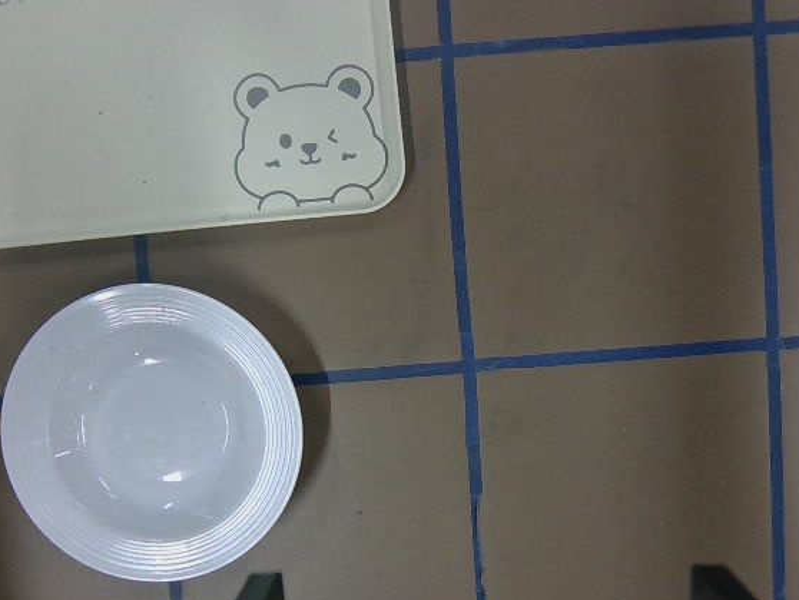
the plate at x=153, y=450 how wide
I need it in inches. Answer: 9
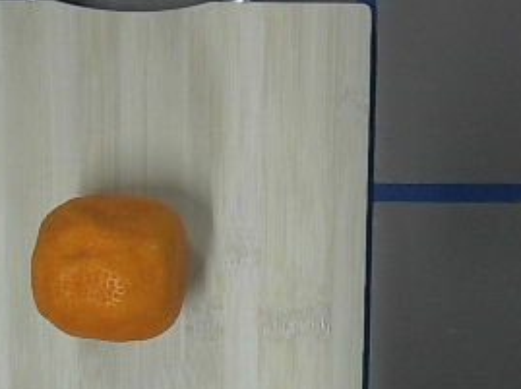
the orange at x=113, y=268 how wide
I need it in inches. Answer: 3
